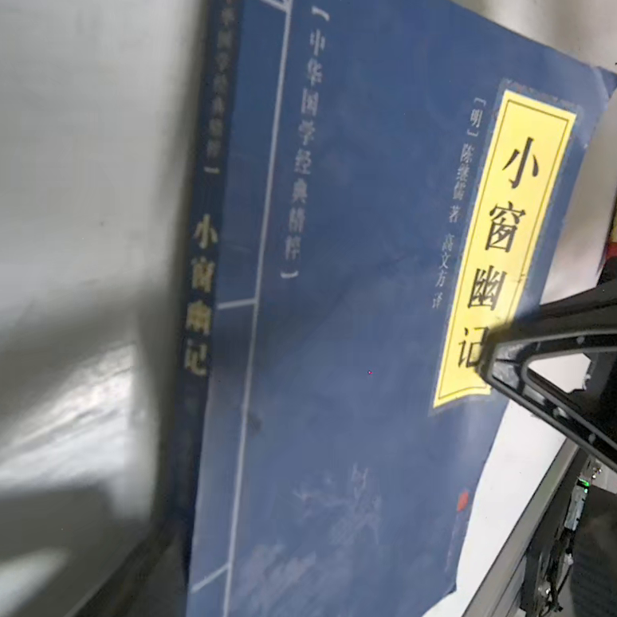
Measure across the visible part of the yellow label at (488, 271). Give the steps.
Physical size: about 9.5 cm
Edges: (448, 402), (541, 102)
Size in the image = sqrt((541 - 448)^2 + (402 - 102)^2) = 314 px
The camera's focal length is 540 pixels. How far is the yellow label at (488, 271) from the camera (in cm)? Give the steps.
Depth = focal length * physical size / size in the image = 540 * 9.5 / 314 = 16.3 cm
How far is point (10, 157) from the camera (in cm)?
6.9
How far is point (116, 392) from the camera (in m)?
0.091
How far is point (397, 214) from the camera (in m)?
0.130
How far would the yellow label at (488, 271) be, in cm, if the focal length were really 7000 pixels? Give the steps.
Depth = focal length * physical size / size in the image = 7000 * 9.5 / 314 = 211.8 cm
